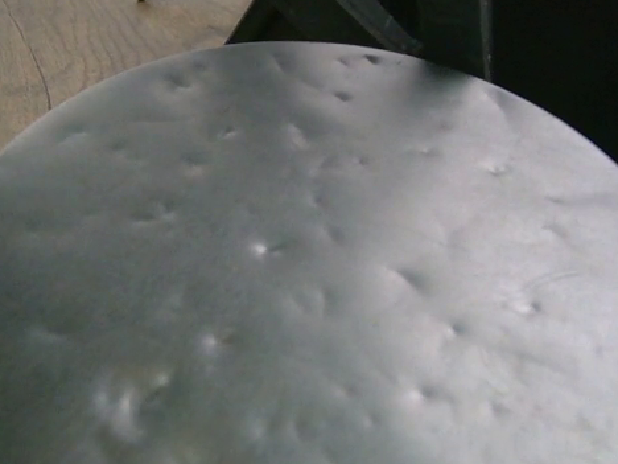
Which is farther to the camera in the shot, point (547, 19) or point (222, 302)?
point (547, 19)

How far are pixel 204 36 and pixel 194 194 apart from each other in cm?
25.8

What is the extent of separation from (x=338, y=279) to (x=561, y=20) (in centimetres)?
8.2

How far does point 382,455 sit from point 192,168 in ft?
0.134

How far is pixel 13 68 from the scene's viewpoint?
266 millimetres

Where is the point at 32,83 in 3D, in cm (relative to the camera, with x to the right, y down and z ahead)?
(-13.8, -7.4, 25.1)

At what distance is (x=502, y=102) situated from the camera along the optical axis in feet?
0.251

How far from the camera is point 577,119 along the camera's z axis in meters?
0.115

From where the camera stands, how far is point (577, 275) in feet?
0.177

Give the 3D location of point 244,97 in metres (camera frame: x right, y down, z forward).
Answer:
(-0.010, -0.020, 0.076)

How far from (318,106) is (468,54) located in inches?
1.10

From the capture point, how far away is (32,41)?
293 mm

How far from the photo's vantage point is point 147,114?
0.237ft

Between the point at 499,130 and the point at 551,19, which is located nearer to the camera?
the point at 499,130

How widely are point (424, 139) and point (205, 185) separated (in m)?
0.030

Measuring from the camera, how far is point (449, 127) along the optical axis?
7.2 cm

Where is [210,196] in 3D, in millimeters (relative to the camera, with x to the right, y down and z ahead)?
(-12, -4, 62)

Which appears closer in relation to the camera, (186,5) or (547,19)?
(547,19)

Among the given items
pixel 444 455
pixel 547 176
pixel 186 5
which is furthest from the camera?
pixel 186 5

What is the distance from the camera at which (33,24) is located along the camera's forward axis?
31.7 cm

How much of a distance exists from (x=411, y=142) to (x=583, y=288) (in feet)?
0.093

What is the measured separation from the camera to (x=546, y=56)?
0.108 m

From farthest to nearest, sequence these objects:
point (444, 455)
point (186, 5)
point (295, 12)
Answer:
point (186, 5) → point (295, 12) → point (444, 455)
